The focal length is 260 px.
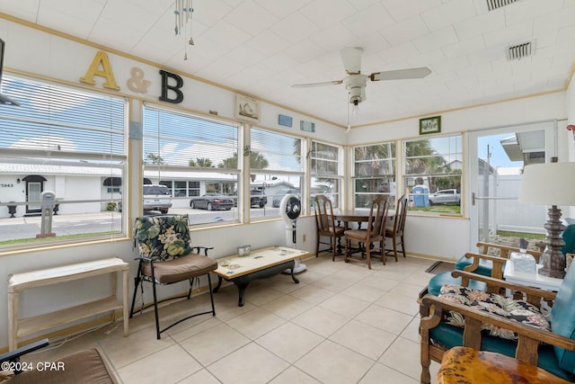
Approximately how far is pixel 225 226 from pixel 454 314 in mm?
2703

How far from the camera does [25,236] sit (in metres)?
2.22

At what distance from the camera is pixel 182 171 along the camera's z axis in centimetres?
314

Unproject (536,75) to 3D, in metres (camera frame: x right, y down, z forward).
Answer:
(3.00, -1.41, 3.10)

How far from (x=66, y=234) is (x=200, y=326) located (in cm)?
153

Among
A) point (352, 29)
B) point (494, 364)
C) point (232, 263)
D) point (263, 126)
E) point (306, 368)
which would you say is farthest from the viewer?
point (263, 126)

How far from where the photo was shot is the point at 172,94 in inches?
118

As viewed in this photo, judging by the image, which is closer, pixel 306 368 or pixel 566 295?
pixel 566 295

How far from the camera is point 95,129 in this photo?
2.52m

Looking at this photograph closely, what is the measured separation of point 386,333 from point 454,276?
79 centimetres

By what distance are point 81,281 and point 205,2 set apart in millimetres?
2600

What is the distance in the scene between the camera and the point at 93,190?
2.55 m

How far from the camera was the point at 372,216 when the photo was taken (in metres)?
4.20

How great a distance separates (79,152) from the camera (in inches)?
95.7

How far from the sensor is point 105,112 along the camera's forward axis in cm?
258

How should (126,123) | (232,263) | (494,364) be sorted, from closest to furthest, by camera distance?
(494,364), (126,123), (232,263)

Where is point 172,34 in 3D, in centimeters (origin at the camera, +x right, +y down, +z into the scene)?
(-104, -141, 232)

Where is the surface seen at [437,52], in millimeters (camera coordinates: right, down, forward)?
(1517, -1412, 2611)

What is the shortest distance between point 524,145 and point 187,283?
17.0 feet

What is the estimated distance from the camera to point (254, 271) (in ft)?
9.78

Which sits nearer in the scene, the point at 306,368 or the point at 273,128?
the point at 306,368

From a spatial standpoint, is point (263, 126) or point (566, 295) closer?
point (566, 295)

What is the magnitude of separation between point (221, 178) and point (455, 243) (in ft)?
13.2
